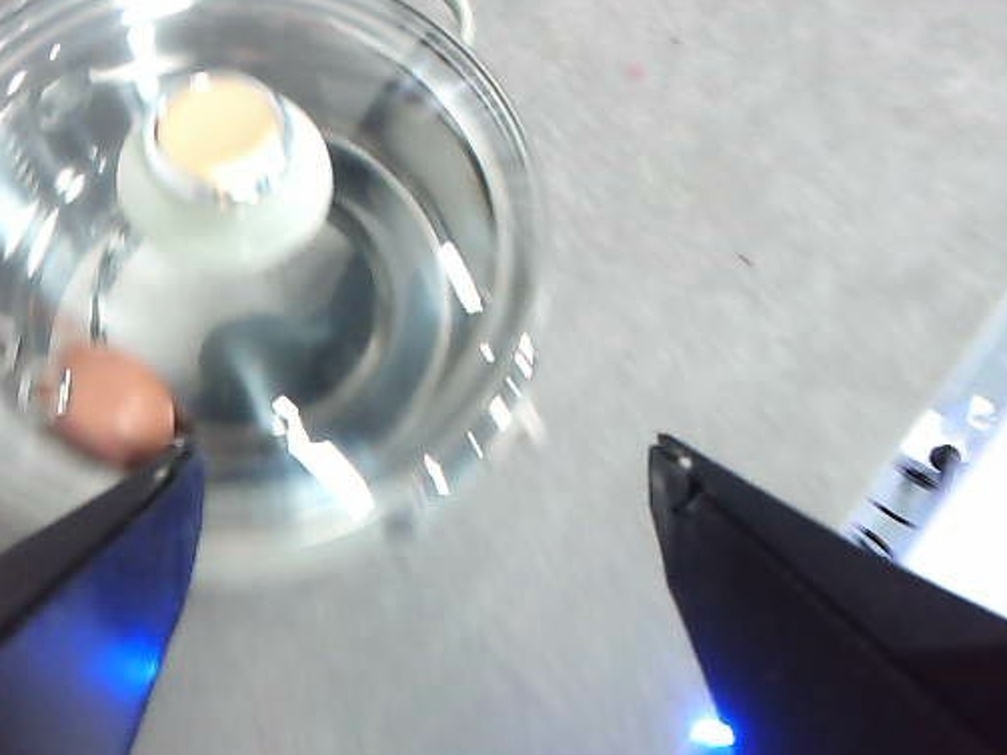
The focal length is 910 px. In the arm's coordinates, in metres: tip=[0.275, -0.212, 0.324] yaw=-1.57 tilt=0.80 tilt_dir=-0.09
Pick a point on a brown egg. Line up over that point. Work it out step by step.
Brown egg: at (113, 405)
Where the gripper would land: (366, 636)
Offset right in the image: about -0.101 m
Offset up in the image: about 0.074 m
Image right, in the arm's axes = (cos(yaw), sin(yaw)) = (cos(-1.57), sin(-1.57)) = (0.001, -1.000)
Image up, in the arm's axes = (-sin(yaw), cos(yaw)) = (1.000, 0.001)
Move = offset right * image right + offset up * image up = -0.101 * (0.001, -1.000) + 0.074 * (1.000, 0.001) = (0.074, 0.101) m
Goal = tip + move = (0.275, -0.212) + (0.074, 0.101) = (0.349, -0.111) m
Distance to move = sqrt(0.074^2 + 0.101^2) = 0.125 m
Lined up before the move (within 0.02 m)? 0.125 >= 0.02, so no
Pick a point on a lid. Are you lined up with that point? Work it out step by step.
Lid: at (317, 265)
Where the gripper would land: (366, 636)
Offset right in the image: about -0.030 m
Offset up in the image: about 0.172 m
Image right, in the arm's axes = (cos(yaw), sin(yaw)) = (cos(-1.57), sin(-1.57)) = (0.001, -1.000)
Image up, in the arm's axes = (-sin(yaw), cos(yaw)) = (1.000, 0.001)
Move = offset right * image right + offset up * image up = -0.030 * (0.001, -1.000) + 0.172 * (1.000, 0.001) = (0.172, 0.030) m
Goal = tip + move = (0.275, -0.212) + (0.172, 0.030) = (0.447, -0.182) m
Distance to move = sqrt(0.172^2 + 0.030^2) = 0.175 m
Lined up (within 0.02 m)? 0.175 >= 0.02, so no
